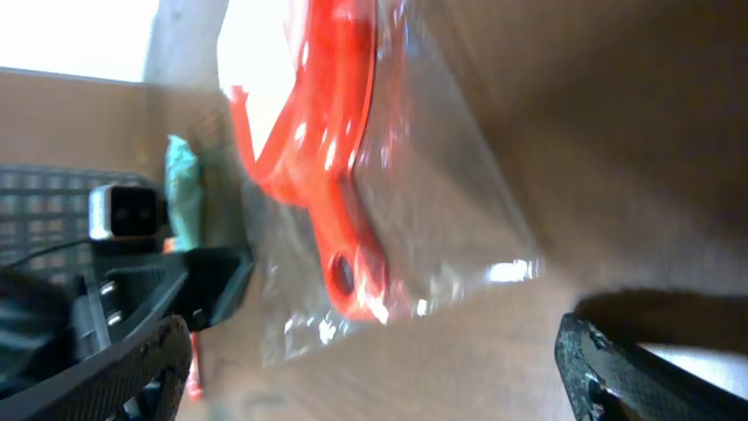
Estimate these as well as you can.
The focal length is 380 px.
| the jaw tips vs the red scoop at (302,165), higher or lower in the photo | Lower |
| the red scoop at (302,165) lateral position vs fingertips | Left 33 mm |
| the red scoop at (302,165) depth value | 180 mm |
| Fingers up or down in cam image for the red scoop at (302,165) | Up |
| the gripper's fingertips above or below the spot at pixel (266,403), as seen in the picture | Above |
